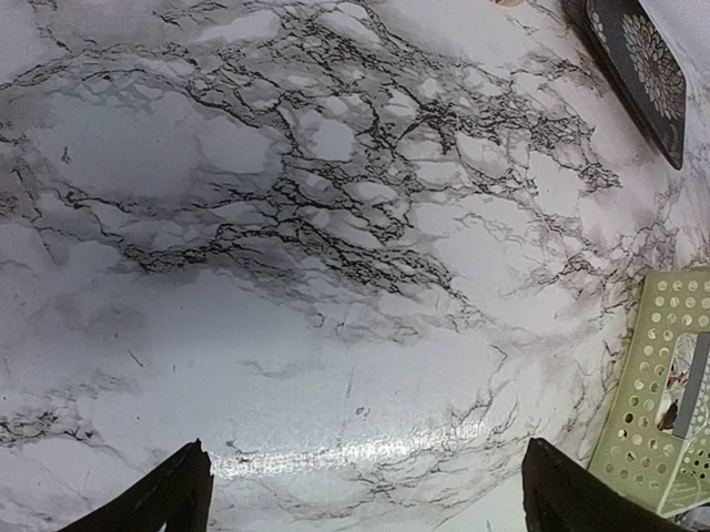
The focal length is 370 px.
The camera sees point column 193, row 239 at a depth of 144 millimeters.
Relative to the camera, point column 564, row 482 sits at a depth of 68 millimeters.
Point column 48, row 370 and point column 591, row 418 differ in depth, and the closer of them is point column 48, row 370.
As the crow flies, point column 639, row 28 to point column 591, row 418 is 432 millimeters.
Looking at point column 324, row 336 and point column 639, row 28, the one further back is point column 639, row 28.
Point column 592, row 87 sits 252 millimeters from the camera.
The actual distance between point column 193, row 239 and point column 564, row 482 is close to 152 millimeters.
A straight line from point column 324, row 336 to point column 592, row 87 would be 298 millimeters long.
